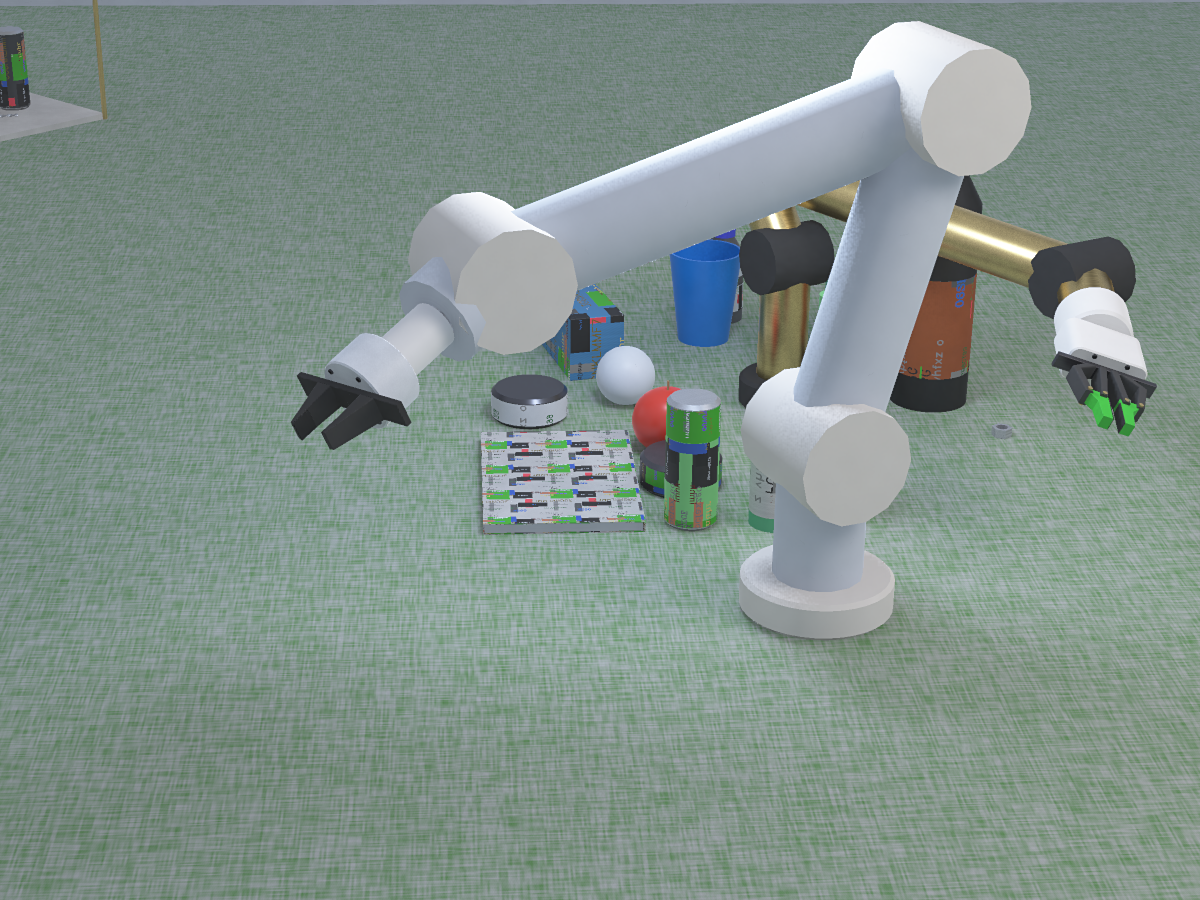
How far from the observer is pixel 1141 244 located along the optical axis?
294.3 centimetres

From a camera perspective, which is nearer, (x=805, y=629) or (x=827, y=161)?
(x=827, y=161)

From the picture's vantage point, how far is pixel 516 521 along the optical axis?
2054 millimetres

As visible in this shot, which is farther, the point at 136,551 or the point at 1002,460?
the point at 1002,460

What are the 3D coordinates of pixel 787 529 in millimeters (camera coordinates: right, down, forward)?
(167, 71, 1862)

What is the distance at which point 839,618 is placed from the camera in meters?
1.848

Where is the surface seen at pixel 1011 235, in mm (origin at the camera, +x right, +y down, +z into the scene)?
(418, -218, 2127)

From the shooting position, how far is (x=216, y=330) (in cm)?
258.3

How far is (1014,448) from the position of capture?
2.264 meters

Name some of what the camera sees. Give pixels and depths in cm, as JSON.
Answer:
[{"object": "book", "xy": [559, 483], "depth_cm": 213.9}, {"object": "nut", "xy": [1001, 431], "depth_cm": 228.5}]

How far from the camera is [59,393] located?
2.385m

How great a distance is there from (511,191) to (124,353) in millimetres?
831

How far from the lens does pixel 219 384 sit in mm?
2416

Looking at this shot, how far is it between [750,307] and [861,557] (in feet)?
2.787

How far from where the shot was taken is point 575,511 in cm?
207.7

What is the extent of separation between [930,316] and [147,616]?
0.932 meters

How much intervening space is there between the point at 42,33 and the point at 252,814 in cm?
291.2

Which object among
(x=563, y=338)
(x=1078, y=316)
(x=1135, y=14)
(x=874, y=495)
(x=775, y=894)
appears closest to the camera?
(x=775, y=894)
